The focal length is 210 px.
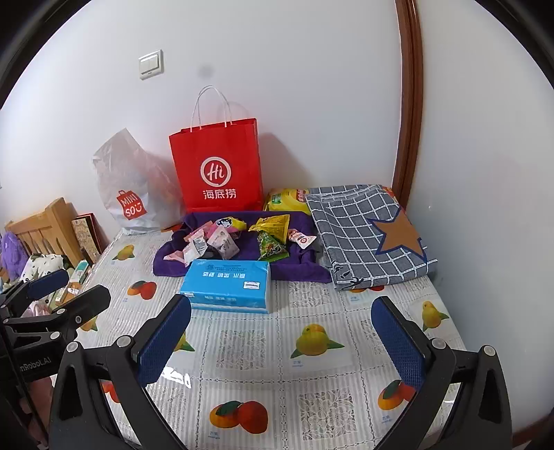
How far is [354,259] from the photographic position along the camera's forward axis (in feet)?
1.386

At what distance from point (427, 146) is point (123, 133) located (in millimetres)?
865

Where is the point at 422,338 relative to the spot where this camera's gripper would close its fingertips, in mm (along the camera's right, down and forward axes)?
(57, 6, -63)

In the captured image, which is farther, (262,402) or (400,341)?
(262,402)

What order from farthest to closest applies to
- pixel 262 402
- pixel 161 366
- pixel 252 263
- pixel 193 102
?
pixel 193 102 > pixel 252 263 > pixel 262 402 > pixel 161 366

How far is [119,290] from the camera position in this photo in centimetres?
39.1

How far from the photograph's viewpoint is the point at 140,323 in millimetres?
329

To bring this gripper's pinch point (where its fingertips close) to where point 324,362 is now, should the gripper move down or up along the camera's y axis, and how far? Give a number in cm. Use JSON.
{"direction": "down", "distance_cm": 15.9}

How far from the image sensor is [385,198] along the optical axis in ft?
1.807

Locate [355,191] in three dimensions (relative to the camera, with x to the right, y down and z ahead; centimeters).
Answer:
(21.8, -13.0, 59.7)

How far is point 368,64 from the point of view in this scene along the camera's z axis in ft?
1.463

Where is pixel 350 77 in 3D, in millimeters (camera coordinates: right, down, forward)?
(205, -468, 476)

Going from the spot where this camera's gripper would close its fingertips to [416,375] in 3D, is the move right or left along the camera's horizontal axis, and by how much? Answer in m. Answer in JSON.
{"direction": "right", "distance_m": 0.051}

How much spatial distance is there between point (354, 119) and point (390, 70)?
22.4 centimetres

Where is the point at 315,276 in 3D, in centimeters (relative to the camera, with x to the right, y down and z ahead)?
(6.8, 8.1, 41.8)

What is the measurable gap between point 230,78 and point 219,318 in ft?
1.995

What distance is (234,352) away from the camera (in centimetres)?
30.0

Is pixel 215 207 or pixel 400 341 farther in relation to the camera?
pixel 215 207

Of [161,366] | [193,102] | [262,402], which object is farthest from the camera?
[193,102]

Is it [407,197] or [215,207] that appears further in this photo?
[407,197]

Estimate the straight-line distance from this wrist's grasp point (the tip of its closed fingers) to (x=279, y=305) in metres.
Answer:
0.265

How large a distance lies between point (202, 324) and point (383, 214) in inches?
20.23

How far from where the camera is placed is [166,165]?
610 millimetres

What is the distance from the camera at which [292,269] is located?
0.411 meters

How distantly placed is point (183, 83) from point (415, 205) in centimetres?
83.1

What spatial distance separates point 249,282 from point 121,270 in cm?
38.4

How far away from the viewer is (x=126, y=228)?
55.7 cm
